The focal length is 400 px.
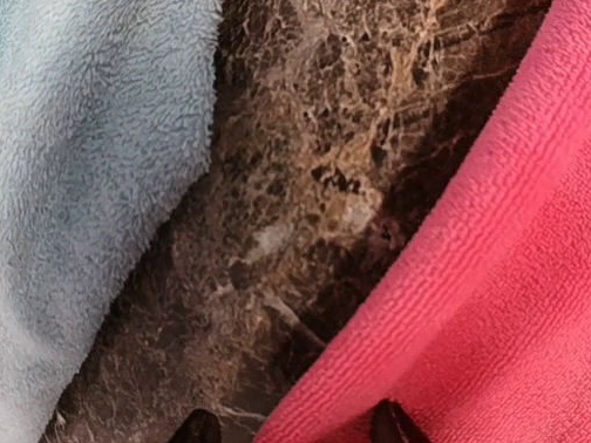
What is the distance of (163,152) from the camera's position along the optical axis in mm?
89

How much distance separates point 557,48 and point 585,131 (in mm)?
17

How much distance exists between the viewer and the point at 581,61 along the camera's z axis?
0.055 m

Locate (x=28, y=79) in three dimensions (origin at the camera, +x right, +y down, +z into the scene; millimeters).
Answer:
(-64, -34, 78)

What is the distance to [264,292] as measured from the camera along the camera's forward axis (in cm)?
10.2

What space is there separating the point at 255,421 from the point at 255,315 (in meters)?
0.036

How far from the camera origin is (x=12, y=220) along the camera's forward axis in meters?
0.091

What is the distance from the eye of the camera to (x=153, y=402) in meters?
0.126

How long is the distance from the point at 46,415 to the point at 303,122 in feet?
0.520

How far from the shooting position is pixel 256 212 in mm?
99

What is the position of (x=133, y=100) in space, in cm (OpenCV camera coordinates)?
(-3.9, -2.9, 8.8)

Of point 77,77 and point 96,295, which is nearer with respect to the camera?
point 77,77

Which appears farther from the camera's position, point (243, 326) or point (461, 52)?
point (243, 326)

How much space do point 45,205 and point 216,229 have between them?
1.90 inches

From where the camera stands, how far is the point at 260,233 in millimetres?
100

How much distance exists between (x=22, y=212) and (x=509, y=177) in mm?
115

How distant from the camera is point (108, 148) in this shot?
0.091 meters

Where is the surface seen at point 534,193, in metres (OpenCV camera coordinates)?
(0.044, -0.005, 0.065)

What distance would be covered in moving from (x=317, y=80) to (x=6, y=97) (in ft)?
0.256

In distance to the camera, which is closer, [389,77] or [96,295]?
[389,77]

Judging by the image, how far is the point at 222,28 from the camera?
9.4 centimetres
